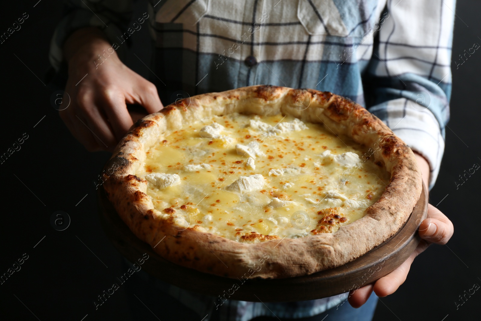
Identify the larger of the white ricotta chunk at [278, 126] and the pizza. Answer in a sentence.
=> The pizza is the larger one.
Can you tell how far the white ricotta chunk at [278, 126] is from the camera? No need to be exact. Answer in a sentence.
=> It's roughly 0.63 meters from the lens.
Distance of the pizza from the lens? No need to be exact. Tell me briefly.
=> 0.54 meters.
